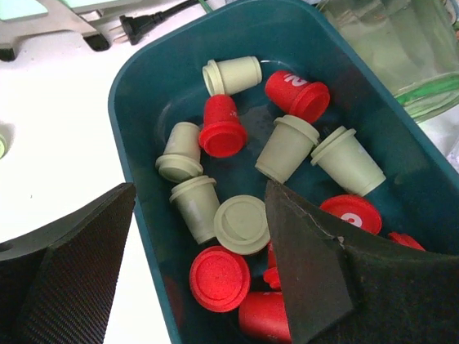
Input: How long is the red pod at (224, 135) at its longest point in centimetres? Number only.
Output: 5.0
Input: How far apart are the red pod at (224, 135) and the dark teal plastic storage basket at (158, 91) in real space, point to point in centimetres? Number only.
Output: 7.8
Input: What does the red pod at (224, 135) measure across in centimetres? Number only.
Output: 2.8
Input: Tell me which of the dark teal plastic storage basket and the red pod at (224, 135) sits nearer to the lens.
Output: red pod
